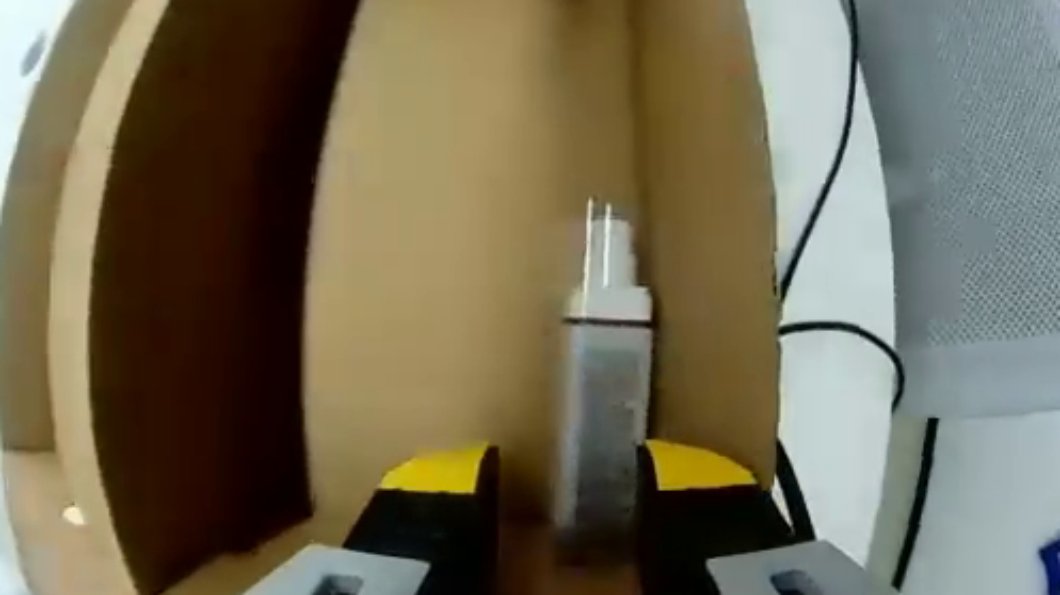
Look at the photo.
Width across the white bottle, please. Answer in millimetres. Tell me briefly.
26 mm or so.
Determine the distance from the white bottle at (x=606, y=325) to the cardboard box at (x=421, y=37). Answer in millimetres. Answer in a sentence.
They're about 138 mm apart.
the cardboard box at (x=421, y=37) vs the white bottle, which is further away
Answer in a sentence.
The cardboard box is the more distant one.
